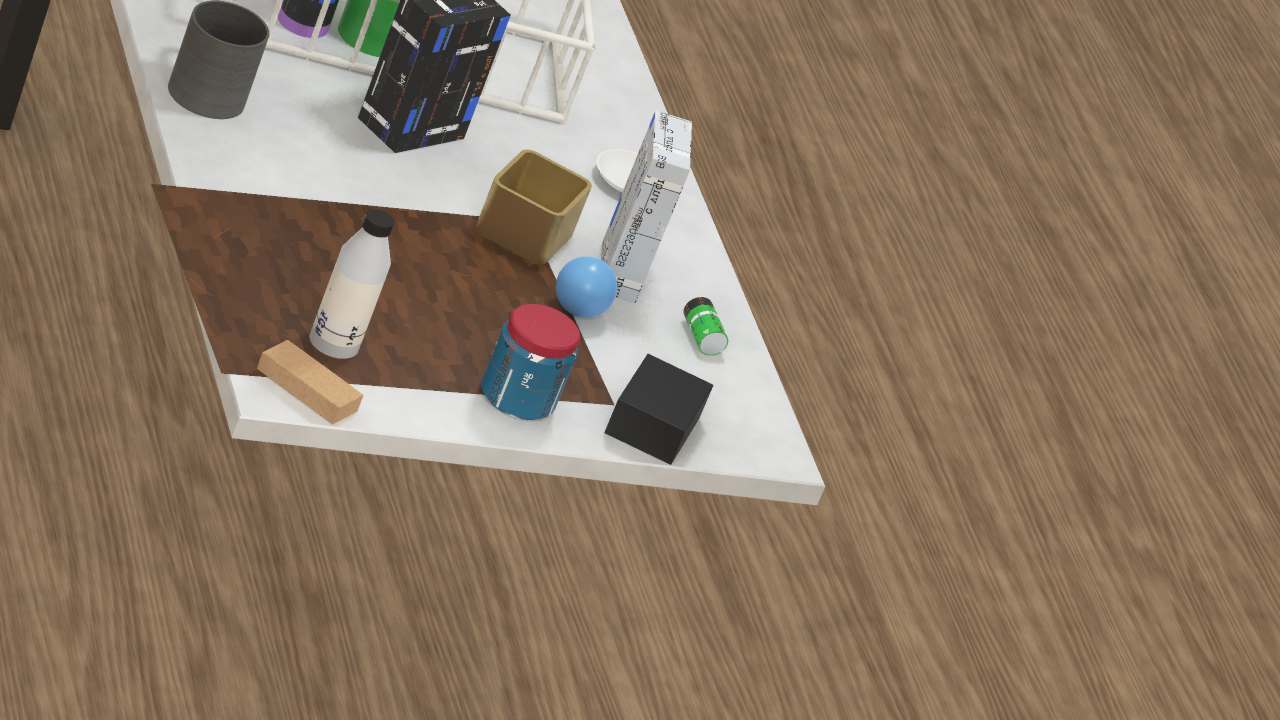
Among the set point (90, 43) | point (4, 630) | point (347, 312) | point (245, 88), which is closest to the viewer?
point (347, 312)

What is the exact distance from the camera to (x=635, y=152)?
17.521ft

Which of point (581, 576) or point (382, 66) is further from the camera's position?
point (581, 576)

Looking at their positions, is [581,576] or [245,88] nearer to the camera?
[245,88]

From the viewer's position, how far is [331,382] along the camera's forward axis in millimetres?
4773

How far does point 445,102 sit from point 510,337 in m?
0.46

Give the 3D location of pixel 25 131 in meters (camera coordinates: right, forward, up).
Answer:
(-0.867, 6.717, 0.322)

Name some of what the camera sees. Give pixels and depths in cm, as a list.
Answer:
- box [647, 202]: 505.1 cm

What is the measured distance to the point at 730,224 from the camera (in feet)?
23.46

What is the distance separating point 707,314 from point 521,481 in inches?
54.42

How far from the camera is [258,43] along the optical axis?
5.10 meters

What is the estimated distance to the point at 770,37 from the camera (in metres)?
7.65

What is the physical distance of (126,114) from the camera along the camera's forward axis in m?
6.84

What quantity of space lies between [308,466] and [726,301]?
1253 mm

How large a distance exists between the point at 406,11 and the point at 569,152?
0.29 metres

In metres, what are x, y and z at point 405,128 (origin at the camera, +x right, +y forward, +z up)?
(-0.255, 5.186, 0.252)

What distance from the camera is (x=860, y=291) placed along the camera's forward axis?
7.12 m

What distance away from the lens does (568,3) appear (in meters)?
5.47
